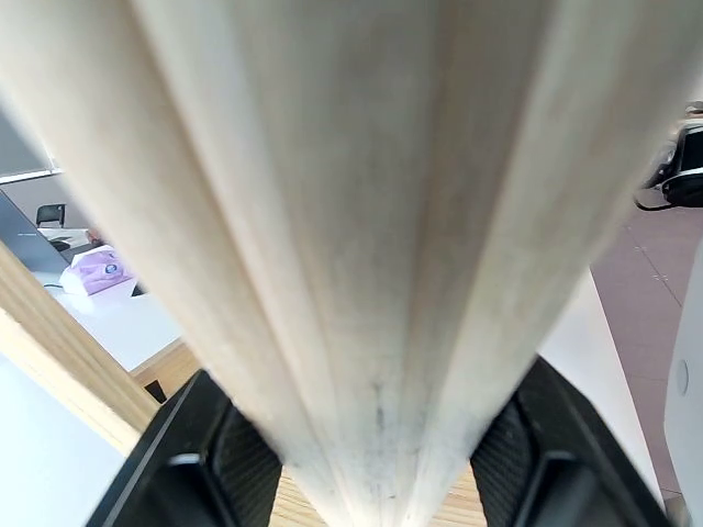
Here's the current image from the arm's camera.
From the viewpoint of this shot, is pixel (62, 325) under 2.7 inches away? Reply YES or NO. NO
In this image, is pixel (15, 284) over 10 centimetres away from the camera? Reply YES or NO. YES
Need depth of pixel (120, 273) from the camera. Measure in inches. about 29.1 inches
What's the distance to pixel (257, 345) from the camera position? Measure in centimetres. about 5.3 centimetres
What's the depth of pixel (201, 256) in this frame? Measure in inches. about 1.7 inches
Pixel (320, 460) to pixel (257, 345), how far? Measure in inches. about 1.2 inches
